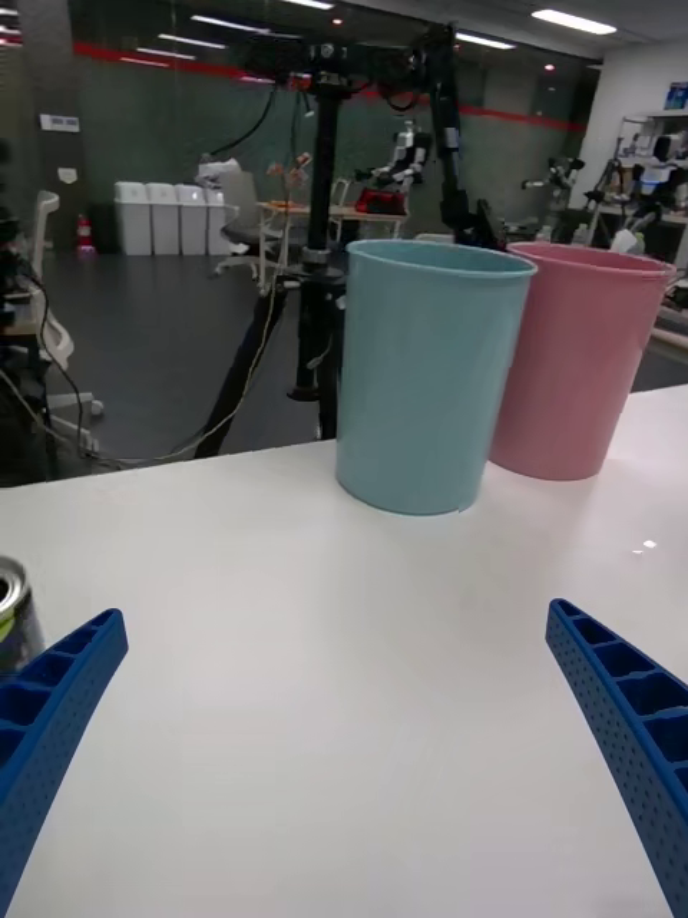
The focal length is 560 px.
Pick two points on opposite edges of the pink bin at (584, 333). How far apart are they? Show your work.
Real size: about 26.2 cm
Edge pixels: (570, 480), (593, 250)
Size in pixels = sqrt((593 - 570)^2 + (480 - 250)^2) = 231 px
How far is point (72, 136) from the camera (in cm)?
547.7
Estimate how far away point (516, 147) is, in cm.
704.8
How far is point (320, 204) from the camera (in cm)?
85.6
